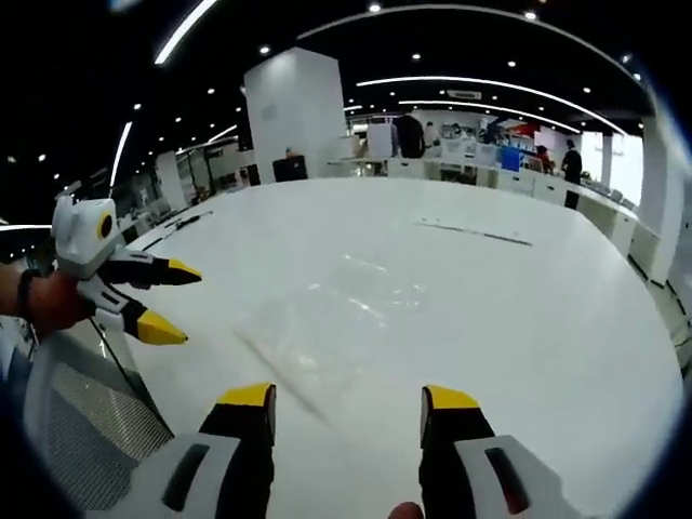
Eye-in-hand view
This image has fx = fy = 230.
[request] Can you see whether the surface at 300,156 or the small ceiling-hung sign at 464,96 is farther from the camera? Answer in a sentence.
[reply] Between the small ceiling-hung sign at 464,96 and the surface at 300,156, the one that lies farther from the camera is the small ceiling-hung sign at 464,96.
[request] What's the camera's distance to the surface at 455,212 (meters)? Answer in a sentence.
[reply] The z-distance from the camera to the surface at 455,212 is 0.569 meters.
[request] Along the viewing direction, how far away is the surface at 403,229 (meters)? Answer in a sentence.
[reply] The z-distance from the camera to the surface at 403,229 is 0.489 meters.
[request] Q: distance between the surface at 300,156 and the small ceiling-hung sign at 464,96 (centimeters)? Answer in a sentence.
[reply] Going straight from the surface at 300,156 to the small ceiling-hung sign at 464,96 covers 427.1 centimeters.
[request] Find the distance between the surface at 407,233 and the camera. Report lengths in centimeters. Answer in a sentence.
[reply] The distance from the camera to the surface at 407,233 is 47.4 centimeters.
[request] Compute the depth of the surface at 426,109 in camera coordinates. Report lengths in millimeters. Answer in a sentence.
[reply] The surface at 426,109 is at a depth of 4528 millimeters.
